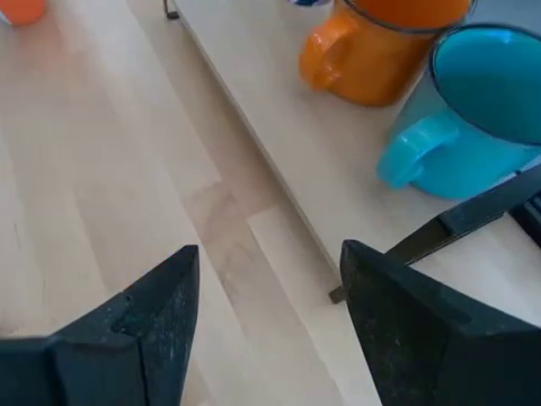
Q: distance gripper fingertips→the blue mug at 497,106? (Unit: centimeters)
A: roughly 30 cm
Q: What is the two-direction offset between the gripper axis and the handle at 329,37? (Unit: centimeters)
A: 7 cm right, 8 cm up
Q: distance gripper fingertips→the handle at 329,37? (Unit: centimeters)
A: roughly 25 cm
